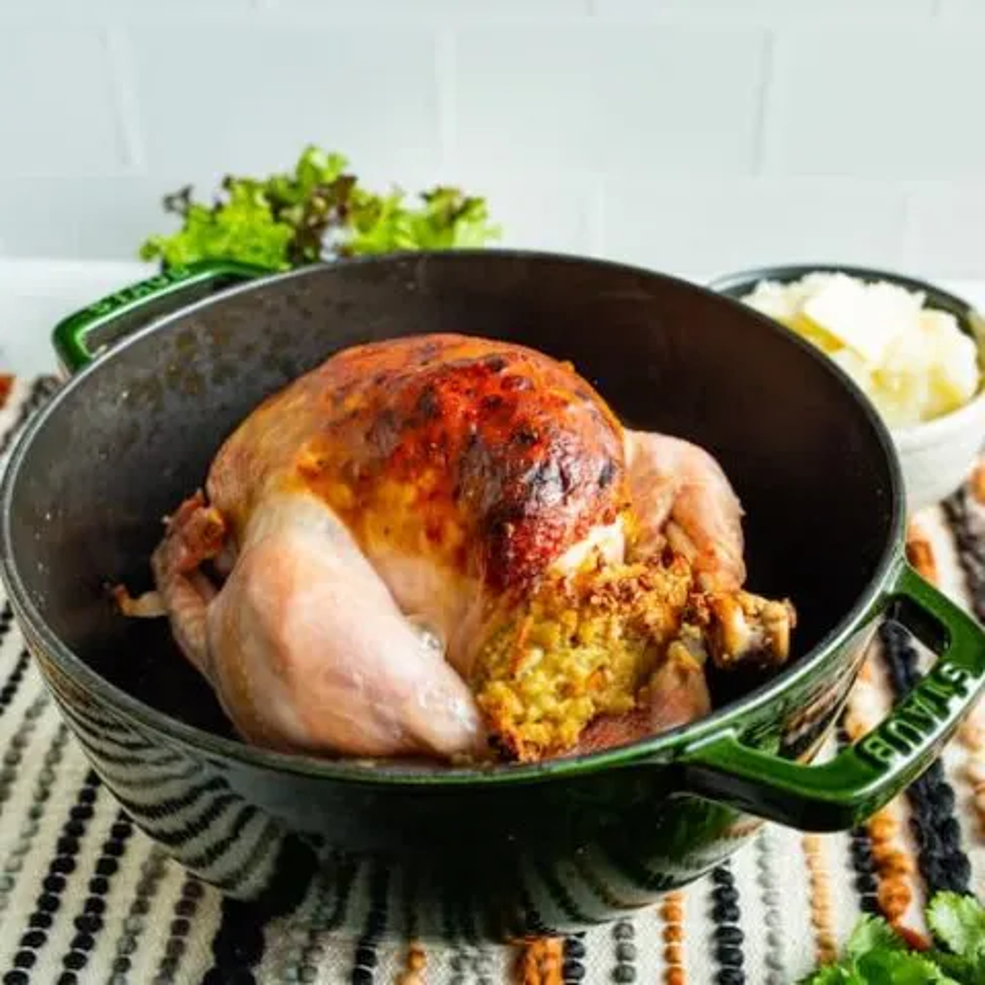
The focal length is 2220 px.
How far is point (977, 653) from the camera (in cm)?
59.0
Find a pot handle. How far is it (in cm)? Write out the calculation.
Location: (140, 308)
Edges: (56, 347), (265, 267)
Size in pixels = √((265 - 56)² + (347 - 267)²) = 224 px
Real size ≈ 7.5 cm
Distance from the camera = focal length · real size / size in pixels = 2220 · 7.5 / 224 = 74.3 cm
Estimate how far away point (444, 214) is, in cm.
97.2
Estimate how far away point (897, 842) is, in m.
0.709
